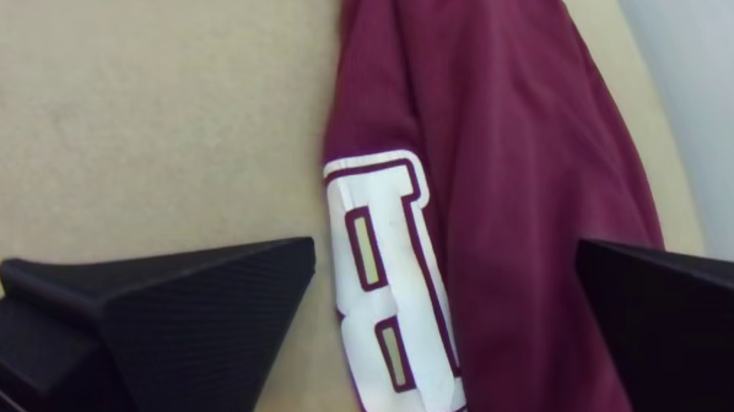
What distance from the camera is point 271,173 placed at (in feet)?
0.433

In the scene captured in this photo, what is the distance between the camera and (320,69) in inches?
5.87

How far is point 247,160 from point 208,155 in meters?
0.013

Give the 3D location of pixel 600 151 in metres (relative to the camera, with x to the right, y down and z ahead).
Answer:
(0.101, -0.022, 0.163)

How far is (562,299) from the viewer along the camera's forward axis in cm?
13.0

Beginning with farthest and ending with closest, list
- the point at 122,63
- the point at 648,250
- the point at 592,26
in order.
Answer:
the point at 592,26 → the point at 122,63 → the point at 648,250

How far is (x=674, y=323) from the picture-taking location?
5.8cm

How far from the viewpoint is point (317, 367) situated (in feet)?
0.407

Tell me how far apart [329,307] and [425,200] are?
4.6 centimetres

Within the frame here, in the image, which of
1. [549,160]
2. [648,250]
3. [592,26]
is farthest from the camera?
[592,26]

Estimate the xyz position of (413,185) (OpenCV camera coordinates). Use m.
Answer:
(0.014, -0.006, 0.133)

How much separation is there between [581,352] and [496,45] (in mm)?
116

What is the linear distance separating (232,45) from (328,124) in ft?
0.144

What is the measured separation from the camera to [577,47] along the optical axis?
6.61 inches

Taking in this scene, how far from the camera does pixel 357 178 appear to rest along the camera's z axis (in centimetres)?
13.0

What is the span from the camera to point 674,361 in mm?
57

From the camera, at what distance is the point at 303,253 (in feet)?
0.340

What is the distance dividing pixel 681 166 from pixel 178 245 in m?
0.409

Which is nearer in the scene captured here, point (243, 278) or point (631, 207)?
point (243, 278)

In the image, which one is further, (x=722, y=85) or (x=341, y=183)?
(x=722, y=85)

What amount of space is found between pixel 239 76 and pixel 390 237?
7.2 centimetres

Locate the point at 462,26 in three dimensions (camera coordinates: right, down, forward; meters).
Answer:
(0.034, -0.066, 0.142)

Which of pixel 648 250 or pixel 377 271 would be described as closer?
pixel 648 250
